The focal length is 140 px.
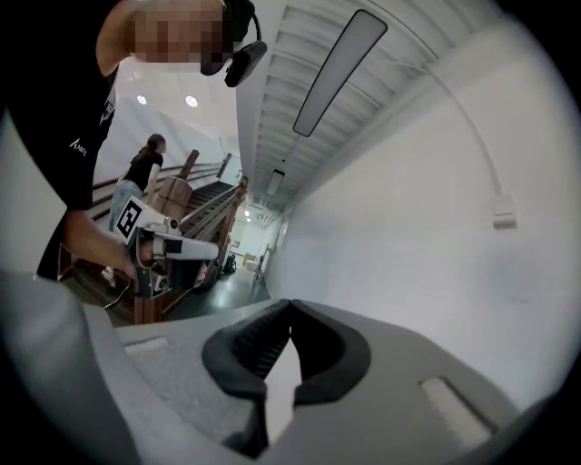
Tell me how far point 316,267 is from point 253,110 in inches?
79.71

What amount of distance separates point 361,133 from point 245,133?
1.62 metres

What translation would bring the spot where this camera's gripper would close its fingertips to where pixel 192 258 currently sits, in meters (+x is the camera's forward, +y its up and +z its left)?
(0.059, 0.015, 0.133)

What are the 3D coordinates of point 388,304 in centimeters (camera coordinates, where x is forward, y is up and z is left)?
(55.0, -36.5, -48.5)

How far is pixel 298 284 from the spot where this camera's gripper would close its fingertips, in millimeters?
1705

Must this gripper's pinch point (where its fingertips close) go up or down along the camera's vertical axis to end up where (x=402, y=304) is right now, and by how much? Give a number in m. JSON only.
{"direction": "down", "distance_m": 0.285}

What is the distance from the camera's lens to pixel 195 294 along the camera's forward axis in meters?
1.87

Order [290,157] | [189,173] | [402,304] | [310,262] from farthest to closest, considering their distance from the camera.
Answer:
[189,173] → [290,157] → [310,262] → [402,304]

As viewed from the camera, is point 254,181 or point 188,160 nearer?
point 188,160

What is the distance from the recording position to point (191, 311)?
4.585 feet

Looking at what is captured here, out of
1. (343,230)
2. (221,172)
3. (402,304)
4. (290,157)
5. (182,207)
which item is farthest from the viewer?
(221,172)

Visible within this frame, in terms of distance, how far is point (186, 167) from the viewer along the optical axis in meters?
2.67

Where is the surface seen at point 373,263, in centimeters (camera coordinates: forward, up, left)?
(74.6, -19.5, -49.5)

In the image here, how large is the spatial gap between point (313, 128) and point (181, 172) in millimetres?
3216

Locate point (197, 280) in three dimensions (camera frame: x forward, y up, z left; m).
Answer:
(0.198, -0.082, 0.160)

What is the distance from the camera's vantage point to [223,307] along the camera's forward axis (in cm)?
188.5

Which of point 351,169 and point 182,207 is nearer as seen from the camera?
point 182,207

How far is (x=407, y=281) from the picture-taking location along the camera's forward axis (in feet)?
1.67

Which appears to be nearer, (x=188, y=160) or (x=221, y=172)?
(x=188, y=160)

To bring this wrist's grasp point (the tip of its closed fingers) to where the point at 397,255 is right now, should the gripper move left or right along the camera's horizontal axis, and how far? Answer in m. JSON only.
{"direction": "right", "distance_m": 0.561}

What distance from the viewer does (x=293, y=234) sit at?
8.775 ft

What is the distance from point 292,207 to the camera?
3.67 meters

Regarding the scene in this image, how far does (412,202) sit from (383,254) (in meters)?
0.34

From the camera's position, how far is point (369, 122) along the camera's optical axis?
3.824 ft

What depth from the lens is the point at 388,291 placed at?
0.58m

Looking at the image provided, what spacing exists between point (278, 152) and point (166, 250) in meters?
2.63

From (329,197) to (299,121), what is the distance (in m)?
0.94
